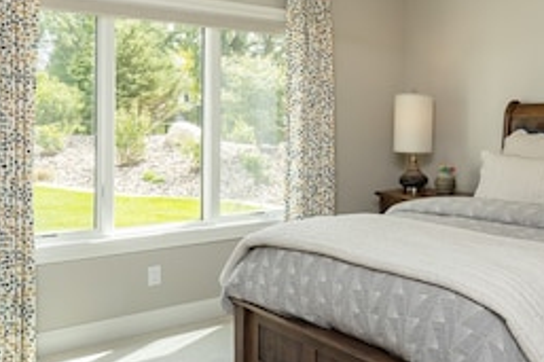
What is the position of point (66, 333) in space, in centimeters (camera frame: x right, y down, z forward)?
(-118, 90, 405)

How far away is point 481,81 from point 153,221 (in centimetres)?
257

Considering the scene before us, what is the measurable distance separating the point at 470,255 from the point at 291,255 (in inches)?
33.9

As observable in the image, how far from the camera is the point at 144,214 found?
14.4 feet

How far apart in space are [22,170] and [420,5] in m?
3.26

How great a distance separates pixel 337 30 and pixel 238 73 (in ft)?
2.95

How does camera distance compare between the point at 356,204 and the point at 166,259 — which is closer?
the point at 166,259

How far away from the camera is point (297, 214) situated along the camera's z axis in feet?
15.5

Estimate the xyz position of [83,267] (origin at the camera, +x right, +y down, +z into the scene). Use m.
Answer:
(-1.09, 0.52, 4.08)

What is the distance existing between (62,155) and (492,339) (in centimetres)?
295

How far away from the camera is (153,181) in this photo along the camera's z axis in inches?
173

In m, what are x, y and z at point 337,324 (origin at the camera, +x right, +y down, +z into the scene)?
(0.27, 0.57, 2.54)

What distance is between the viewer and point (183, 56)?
445 cm

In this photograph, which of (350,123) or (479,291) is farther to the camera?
(350,123)

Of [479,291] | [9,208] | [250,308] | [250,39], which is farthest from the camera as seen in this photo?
[250,39]

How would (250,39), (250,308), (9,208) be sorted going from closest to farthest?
(250,308) → (9,208) → (250,39)

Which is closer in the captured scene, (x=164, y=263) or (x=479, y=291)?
(x=479, y=291)

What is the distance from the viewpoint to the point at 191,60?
4486 millimetres

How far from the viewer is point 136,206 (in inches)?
171

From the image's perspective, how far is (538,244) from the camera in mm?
2456

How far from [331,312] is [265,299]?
495 millimetres

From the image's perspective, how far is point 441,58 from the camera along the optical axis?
16.6 feet

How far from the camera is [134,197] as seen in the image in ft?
14.2
